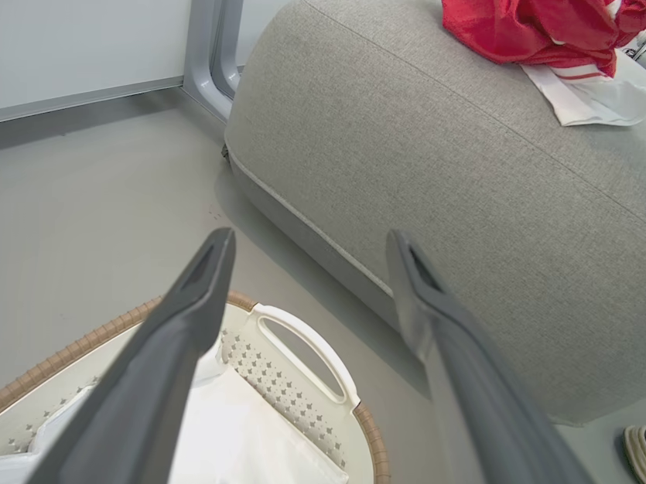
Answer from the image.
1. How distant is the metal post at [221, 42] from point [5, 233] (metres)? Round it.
The vector from point [5, 233] to the metal post at [221, 42] has a length of 0.47 metres.
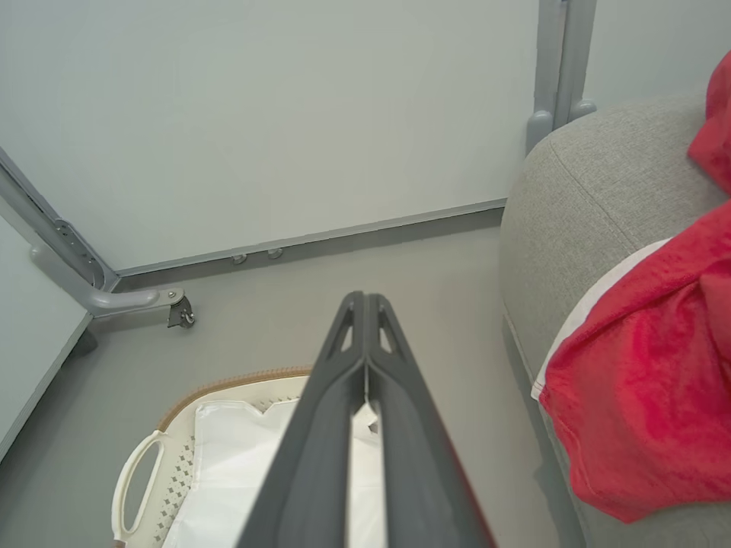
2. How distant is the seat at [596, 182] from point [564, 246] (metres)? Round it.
The vector from point [564, 246] to the seat at [596, 182] has a length of 0.06 metres.
